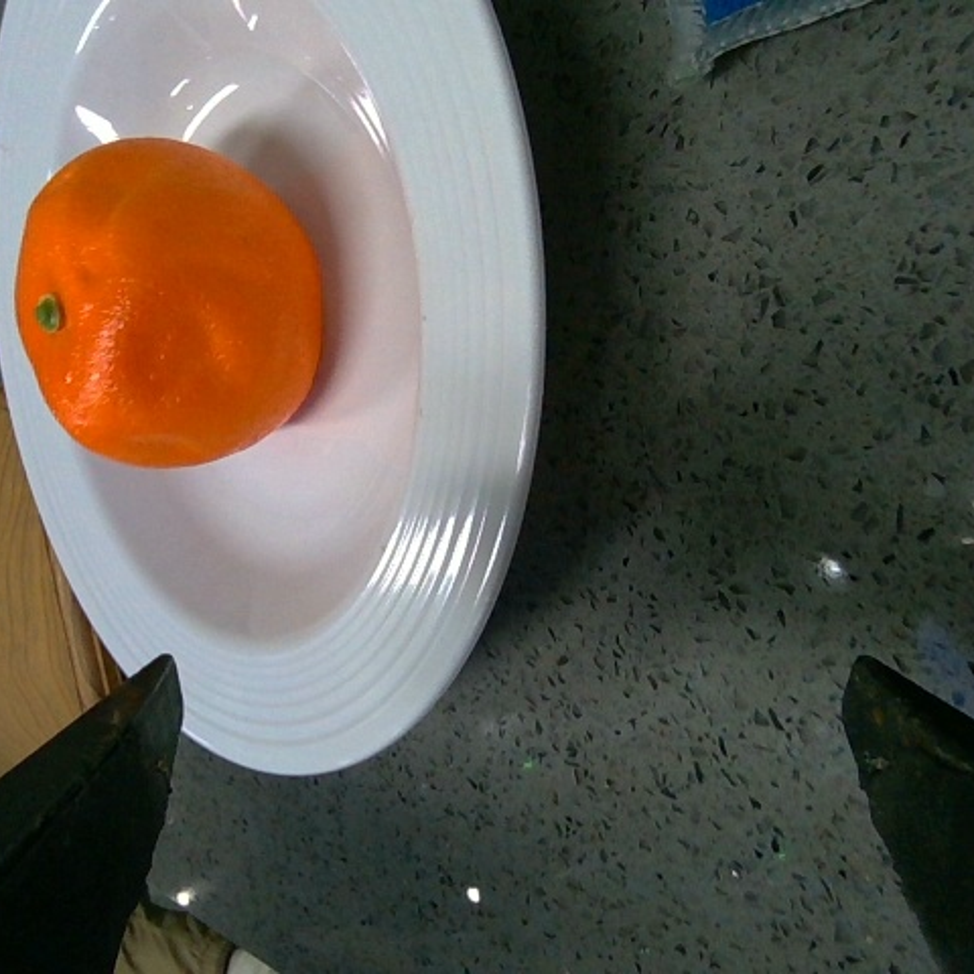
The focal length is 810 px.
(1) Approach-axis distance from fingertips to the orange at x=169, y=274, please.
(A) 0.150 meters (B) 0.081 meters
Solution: B
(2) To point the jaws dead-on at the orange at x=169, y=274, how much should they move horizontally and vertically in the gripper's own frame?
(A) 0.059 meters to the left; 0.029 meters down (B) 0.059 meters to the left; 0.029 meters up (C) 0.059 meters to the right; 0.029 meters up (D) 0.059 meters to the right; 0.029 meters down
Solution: B
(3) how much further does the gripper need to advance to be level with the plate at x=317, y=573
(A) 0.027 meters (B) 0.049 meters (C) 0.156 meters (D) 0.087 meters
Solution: D
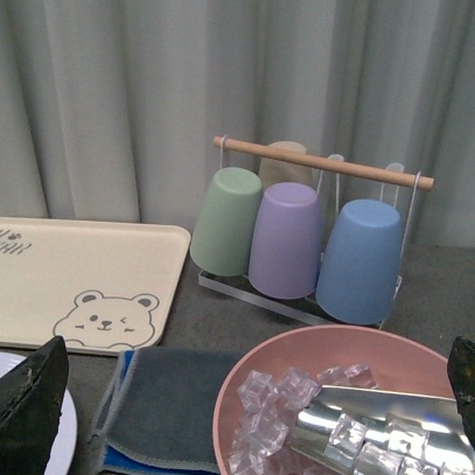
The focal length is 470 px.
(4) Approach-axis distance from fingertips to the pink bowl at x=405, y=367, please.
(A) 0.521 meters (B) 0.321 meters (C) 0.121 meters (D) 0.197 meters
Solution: D
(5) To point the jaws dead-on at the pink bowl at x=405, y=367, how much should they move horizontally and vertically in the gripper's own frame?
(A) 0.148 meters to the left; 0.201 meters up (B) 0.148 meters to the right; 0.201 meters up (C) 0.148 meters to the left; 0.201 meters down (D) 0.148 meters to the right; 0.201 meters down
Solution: D
